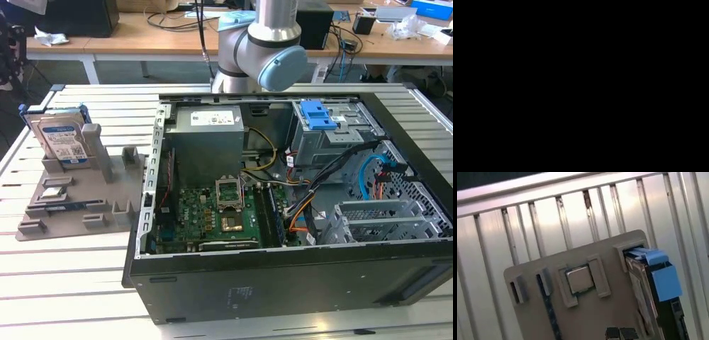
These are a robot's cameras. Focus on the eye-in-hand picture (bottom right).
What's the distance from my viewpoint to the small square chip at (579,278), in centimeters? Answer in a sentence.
The small square chip at (579,278) has a depth from the camera of 35.0 centimeters.
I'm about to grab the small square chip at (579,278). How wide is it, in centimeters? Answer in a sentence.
Edge to edge, the small square chip at (579,278) spans 3.2 centimeters.
